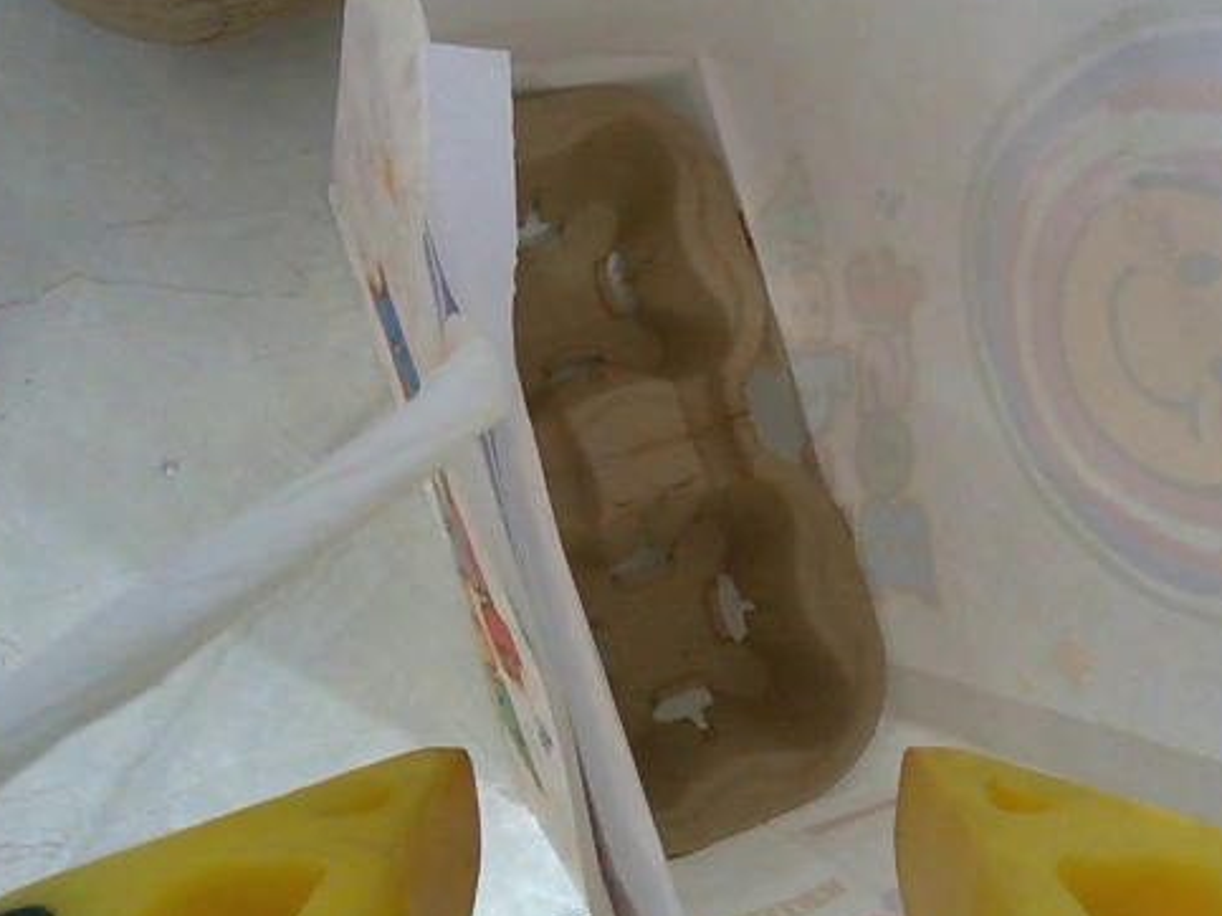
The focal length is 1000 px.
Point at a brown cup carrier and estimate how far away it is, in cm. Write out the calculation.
Pixel: (712, 555)
Edges: (558, 94), (796, 807)
Size in pixels = √((796 - 558)² + (807 - 94)²) = 752 px
Real size ≈ 21.8 cm
Distance from the camera = focal length · real size / size in pixels = 1000 · 21.8 / 752 = 29.0 cm
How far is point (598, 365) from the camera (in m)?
0.316
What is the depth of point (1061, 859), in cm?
6.9
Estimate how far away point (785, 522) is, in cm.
29.7
